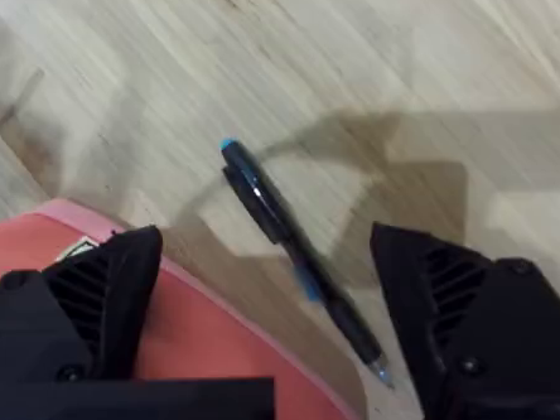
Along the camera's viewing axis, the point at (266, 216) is 23 centimetres out.
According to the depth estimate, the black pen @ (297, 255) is 23 centimetres from the camera.
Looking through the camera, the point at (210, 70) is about 23 centimetres away.
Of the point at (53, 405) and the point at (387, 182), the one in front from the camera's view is the point at (53, 405).
